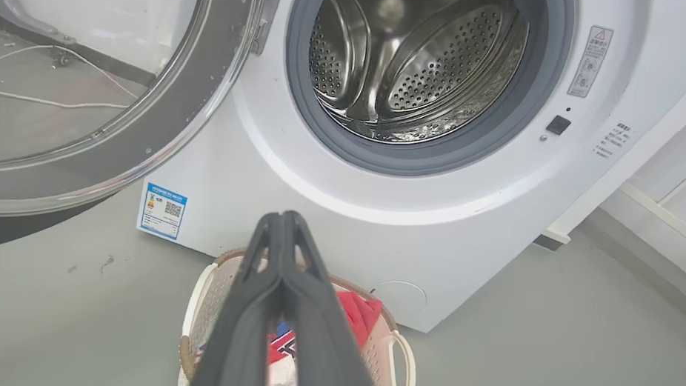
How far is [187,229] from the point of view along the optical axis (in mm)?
621

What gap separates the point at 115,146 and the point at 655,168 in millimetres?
2102

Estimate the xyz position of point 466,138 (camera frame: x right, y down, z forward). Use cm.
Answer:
(17.5, -7.8, 55.1)

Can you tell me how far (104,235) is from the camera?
61.9cm

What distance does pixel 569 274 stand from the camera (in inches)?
52.53

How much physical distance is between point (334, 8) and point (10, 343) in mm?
813

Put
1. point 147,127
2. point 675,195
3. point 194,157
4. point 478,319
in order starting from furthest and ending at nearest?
point 675,195 > point 478,319 > point 194,157 > point 147,127

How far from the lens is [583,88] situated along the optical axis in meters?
0.492

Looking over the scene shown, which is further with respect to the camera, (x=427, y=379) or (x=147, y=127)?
(x=427, y=379)

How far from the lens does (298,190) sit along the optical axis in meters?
0.566

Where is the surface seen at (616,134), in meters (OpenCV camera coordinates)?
(0.351, -0.075, 0.504)

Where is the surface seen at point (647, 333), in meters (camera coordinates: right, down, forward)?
(0.984, 0.456, 1.252)

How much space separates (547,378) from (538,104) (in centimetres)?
69.1

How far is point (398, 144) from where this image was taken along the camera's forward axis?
56.4 cm

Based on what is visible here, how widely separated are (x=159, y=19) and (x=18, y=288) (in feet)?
1.605

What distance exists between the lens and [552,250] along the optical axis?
1.423 meters

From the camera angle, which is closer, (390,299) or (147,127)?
(147,127)

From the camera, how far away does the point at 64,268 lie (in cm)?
53.9

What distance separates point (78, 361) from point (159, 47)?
0.445 metres

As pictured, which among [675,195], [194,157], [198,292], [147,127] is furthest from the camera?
[675,195]

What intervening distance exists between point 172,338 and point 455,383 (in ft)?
1.802

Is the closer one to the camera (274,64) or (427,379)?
(274,64)

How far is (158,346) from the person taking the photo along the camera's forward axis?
0.518 meters
